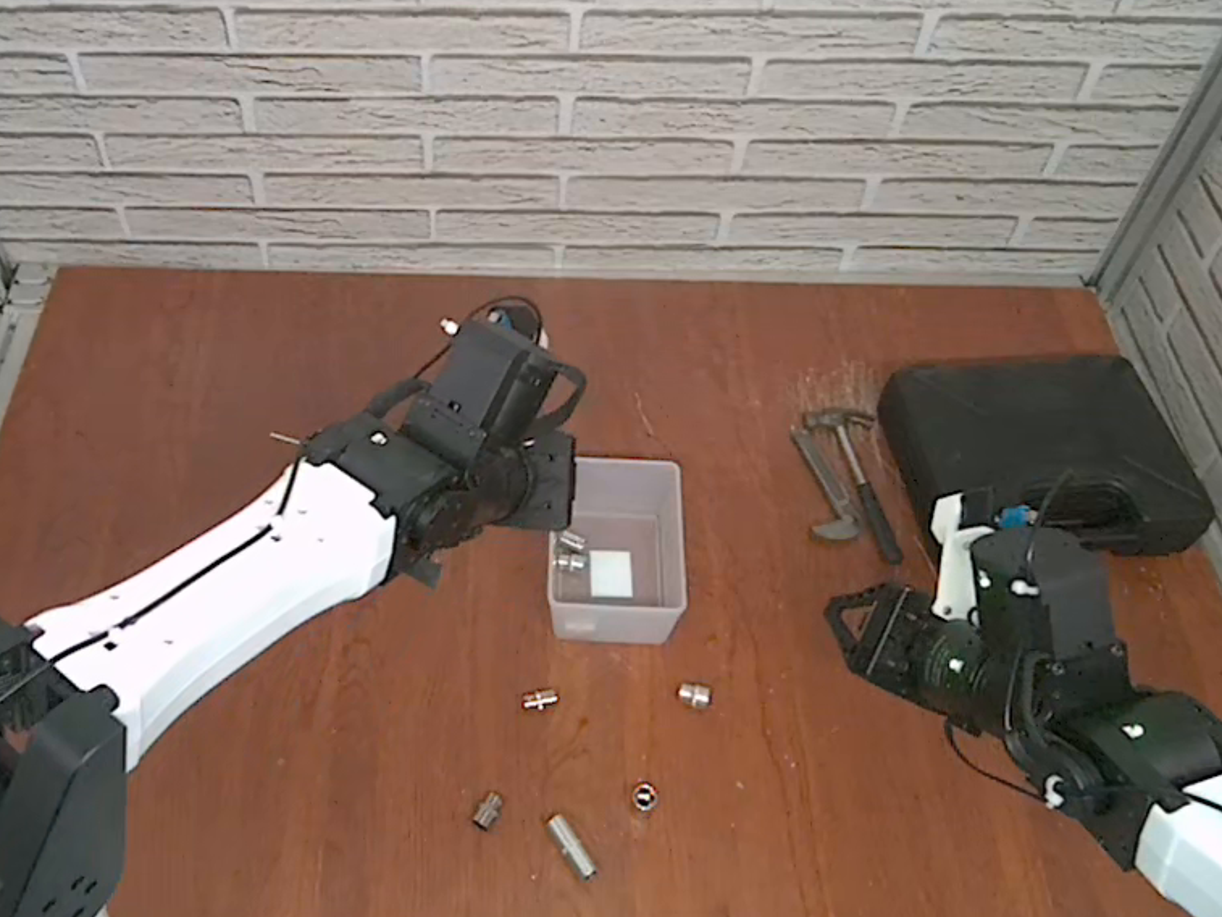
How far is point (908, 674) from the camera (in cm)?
73.5
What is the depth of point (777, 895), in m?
0.847
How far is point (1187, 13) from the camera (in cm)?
102.9
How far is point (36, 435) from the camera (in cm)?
110.4
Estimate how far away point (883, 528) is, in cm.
103.6
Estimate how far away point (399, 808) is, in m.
0.884
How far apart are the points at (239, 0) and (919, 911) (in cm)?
91.0
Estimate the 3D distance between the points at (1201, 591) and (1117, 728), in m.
0.519
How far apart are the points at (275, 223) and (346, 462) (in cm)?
66.2
